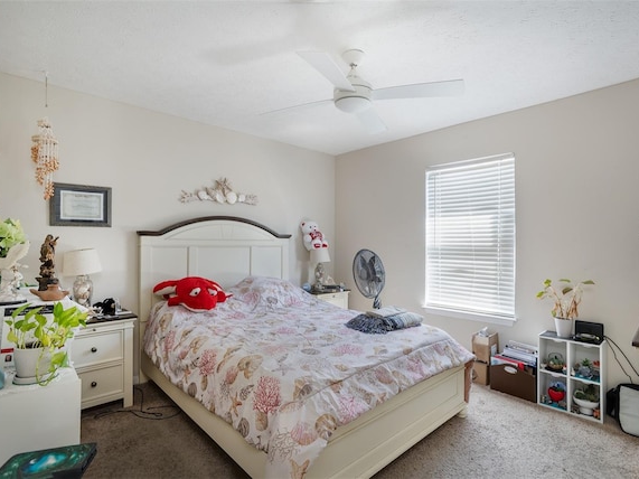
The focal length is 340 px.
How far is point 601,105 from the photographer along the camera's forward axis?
2.68 metres

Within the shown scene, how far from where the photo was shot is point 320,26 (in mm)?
1941

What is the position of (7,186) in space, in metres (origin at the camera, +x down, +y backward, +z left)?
(-0.40, -2.56, 2.34)

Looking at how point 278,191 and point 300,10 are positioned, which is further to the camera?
point 278,191

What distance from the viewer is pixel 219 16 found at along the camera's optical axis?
1.88 meters

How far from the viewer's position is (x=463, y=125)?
3.49 meters

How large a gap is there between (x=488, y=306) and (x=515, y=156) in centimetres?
148

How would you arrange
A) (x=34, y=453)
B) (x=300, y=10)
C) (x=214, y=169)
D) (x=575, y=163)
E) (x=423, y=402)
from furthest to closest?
1. (x=214, y=169)
2. (x=575, y=163)
3. (x=423, y=402)
4. (x=300, y=10)
5. (x=34, y=453)

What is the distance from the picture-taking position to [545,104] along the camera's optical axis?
2.96 meters

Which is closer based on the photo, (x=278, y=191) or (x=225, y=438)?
(x=225, y=438)

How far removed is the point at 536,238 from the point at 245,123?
307 centimetres

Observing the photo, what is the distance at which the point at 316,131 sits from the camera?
3.83 m

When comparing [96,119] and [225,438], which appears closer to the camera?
[225,438]

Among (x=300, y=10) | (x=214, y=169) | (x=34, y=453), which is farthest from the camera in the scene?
(x=214, y=169)

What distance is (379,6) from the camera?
1774mm

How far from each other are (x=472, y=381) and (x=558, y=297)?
111cm

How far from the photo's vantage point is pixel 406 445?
6.59ft

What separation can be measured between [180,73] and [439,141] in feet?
8.66

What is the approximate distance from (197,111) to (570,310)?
3.78 m

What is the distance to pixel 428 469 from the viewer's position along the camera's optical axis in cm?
193

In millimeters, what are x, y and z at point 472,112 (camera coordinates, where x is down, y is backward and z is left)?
(-1223, -3214, -1477)

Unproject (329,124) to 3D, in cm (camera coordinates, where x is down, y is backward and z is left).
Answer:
(-123, -361, -11)

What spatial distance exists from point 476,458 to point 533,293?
1645 millimetres
